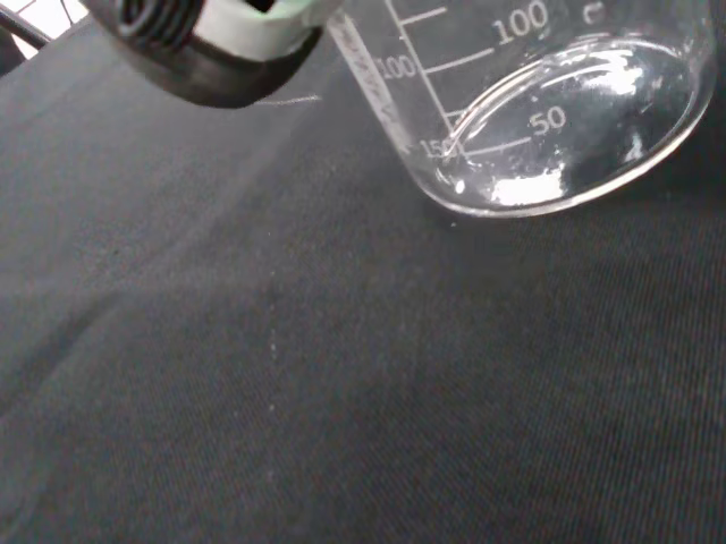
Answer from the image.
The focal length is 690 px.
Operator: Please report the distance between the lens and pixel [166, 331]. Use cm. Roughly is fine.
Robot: 17
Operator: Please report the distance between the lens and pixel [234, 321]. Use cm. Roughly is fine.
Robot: 16
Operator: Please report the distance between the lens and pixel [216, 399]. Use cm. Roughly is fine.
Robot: 14
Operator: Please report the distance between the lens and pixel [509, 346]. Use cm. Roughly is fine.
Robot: 11
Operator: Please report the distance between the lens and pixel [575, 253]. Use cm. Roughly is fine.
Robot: 12
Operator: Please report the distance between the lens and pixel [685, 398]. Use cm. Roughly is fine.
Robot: 9
